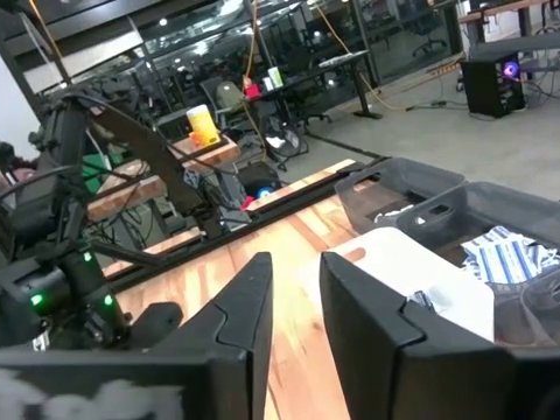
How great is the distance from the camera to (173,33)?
388.5 centimetres

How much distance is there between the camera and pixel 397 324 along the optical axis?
68 mm

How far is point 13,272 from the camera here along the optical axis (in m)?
0.39

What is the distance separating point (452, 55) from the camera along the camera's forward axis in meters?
4.92

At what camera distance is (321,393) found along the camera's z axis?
39.4 cm

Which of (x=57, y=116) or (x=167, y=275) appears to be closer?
(x=57, y=116)

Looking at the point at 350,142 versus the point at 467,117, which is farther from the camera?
the point at 350,142

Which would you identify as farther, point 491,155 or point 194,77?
point 194,77

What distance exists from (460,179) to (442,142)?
285.0 centimetres

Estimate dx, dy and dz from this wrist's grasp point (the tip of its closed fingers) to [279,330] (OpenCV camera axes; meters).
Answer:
(-0.008, 0.142, 0.398)

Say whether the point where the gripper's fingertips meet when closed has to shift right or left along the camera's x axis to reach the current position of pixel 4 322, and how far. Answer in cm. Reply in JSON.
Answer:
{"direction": "left", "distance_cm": 28.7}

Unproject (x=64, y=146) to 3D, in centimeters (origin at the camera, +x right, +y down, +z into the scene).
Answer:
(-27.5, -8.1, 47.5)

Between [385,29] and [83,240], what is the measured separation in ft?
16.24

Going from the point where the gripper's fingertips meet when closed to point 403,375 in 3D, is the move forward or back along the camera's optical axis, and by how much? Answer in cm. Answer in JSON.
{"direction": "back", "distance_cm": 4.8}

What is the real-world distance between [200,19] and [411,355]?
4.44 metres

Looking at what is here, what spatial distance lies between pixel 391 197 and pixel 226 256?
0.34 metres

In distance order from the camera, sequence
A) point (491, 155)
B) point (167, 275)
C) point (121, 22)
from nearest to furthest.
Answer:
point (167, 275) → point (491, 155) → point (121, 22)

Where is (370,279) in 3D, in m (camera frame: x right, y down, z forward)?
(0.021, 0.016, 0.088)

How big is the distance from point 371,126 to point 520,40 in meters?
1.53

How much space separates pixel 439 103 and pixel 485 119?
858 mm

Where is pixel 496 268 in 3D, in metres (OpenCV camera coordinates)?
(0.240, 0.065, 0.428)

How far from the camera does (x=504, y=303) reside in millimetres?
327

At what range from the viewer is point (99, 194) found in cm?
192.4

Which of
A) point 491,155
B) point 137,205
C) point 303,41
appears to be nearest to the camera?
point 137,205

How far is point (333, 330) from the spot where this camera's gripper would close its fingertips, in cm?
2.0

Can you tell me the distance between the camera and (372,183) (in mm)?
740

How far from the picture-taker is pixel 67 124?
1.609ft
